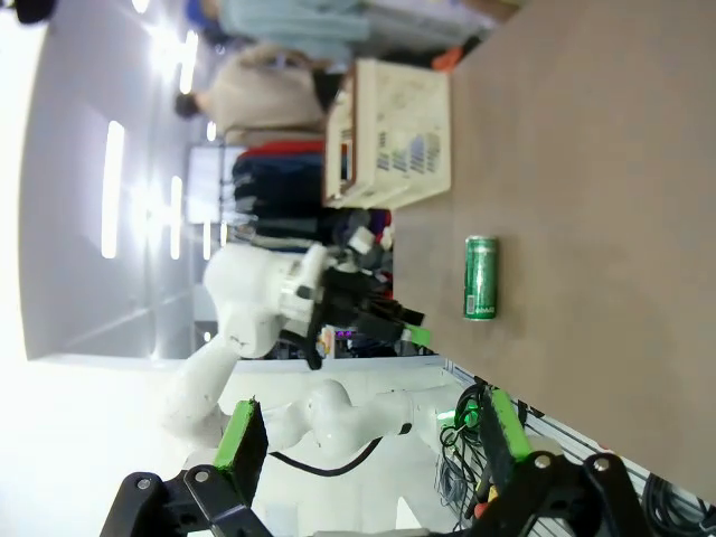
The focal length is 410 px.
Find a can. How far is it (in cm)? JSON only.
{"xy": [481, 279], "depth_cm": 60.5}
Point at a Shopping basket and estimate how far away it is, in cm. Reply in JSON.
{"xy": [392, 134], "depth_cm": 73.1}
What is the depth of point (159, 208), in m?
3.188
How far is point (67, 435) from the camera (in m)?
1.382
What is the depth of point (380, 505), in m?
1.693
